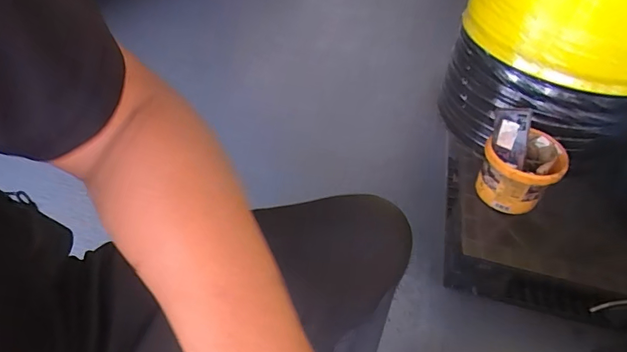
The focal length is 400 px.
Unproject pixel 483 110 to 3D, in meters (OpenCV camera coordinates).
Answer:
(0.462, -0.177, 1.081)

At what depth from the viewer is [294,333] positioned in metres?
0.206

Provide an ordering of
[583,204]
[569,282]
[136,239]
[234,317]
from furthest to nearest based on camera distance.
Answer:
1. [583,204]
2. [569,282]
3. [136,239]
4. [234,317]

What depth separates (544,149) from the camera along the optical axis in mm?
982

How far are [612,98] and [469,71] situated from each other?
33.5 centimetres

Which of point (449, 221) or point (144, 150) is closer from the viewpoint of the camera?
point (144, 150)

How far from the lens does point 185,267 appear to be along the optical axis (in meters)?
0.212

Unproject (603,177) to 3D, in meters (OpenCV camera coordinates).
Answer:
(0.777, 0.005, 1.059)

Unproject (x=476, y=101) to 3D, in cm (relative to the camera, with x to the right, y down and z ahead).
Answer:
(44.5, -20.2, 108.5)

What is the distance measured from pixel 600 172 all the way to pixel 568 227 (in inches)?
8.00

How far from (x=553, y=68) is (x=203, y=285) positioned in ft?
3.468

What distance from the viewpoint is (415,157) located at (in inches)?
62.97

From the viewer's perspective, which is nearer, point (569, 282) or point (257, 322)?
point (257, 322)

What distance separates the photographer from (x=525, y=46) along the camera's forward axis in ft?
3.152

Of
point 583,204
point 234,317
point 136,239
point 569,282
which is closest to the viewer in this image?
point 234,317

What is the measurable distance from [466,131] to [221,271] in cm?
106.5

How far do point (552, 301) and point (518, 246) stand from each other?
15.6 centimetres

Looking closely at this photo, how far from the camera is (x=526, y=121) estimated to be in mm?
913

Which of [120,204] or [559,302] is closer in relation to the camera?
[120,204]

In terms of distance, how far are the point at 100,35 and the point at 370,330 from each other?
49.9 cm

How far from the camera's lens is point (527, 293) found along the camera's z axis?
98.7 centimetres

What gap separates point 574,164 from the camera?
3.602 ft

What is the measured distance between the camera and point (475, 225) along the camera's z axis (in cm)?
98.2
